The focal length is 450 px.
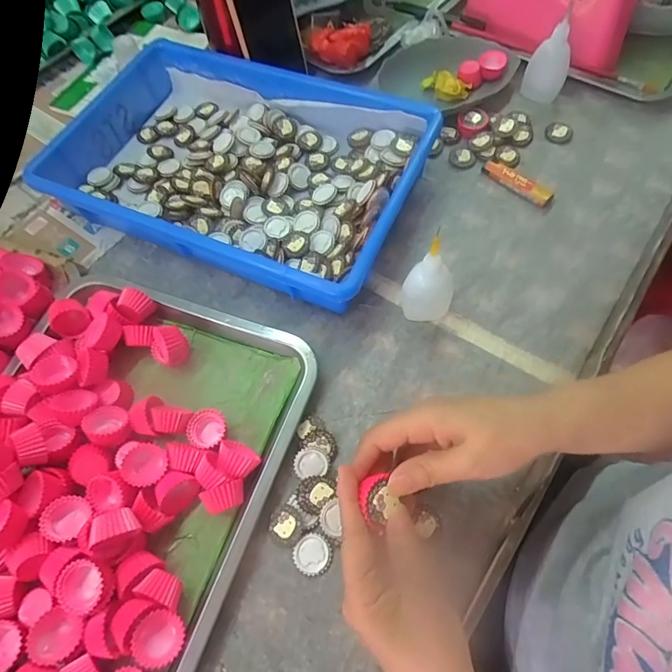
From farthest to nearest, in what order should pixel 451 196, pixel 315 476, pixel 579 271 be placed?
pixel 451 196 > pixel 579 271 > pixel 315 476

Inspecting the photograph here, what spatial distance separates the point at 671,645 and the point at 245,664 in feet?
0.84

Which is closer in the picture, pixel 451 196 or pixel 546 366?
pixel 546 366

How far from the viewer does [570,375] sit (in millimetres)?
385

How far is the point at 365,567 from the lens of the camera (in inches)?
10.16

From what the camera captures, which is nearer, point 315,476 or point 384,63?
point 315,476

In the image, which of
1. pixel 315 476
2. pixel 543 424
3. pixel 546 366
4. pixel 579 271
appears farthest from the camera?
pixel 579 271

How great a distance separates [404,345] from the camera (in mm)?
410

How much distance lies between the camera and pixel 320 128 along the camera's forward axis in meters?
0.53

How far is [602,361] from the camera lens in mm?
403

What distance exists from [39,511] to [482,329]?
386mm

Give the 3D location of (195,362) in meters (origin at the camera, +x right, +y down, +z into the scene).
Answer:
(-0.129, 0.024, 0.414)

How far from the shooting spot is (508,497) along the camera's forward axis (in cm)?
34.7

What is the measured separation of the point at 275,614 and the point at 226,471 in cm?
10.6

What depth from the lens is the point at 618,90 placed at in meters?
0.52

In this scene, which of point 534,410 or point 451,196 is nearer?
point 534,410

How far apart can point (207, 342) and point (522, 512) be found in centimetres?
30.3

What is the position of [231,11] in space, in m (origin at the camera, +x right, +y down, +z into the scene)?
(-0.110, -0.343, 0.475)

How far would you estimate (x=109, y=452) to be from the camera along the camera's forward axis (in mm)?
361

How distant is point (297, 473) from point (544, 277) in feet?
0.96

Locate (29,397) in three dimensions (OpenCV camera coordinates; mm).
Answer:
(-254, 51, 373)

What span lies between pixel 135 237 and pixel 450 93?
1.294 feet

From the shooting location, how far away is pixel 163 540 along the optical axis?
0.35 meters
